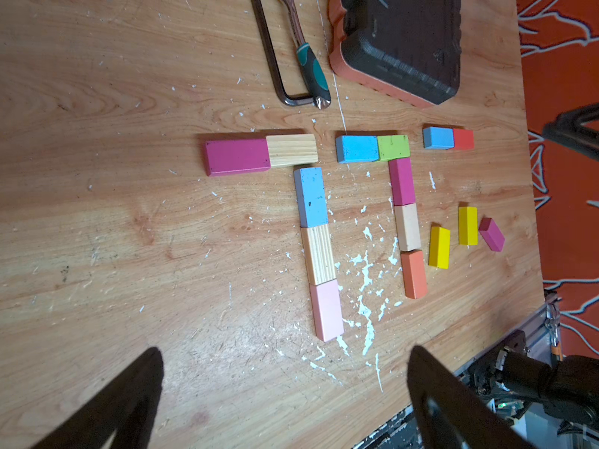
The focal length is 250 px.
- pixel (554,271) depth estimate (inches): 26
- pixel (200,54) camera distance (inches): 9
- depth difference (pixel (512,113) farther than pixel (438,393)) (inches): 19
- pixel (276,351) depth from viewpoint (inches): 10
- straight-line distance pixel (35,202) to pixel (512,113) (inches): 31
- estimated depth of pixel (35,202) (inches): 7
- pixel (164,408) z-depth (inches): 8
